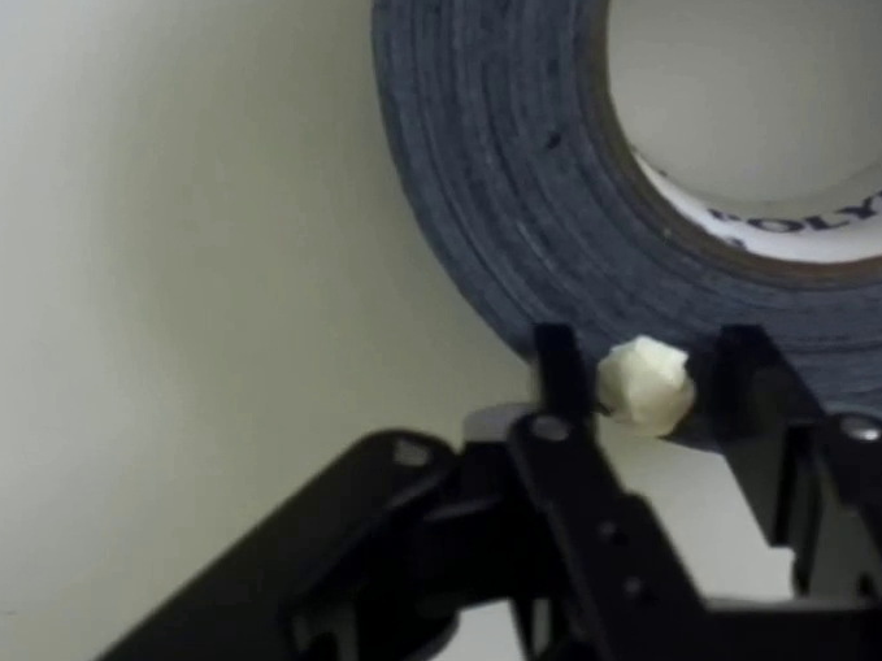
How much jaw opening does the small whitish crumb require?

Approximately 1.8 cm

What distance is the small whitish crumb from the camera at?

Approximately 16.3 cm

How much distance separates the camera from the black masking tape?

Approximately 16.2 cm

